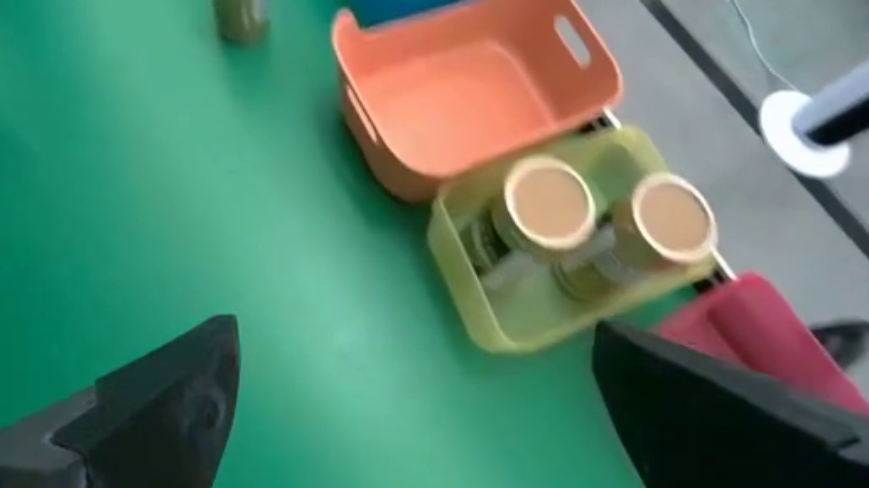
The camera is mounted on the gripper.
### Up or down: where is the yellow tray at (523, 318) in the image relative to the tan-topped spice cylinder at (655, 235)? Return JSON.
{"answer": "down"}

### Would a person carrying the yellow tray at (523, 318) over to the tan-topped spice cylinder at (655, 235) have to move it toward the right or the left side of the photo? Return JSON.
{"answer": "right"}

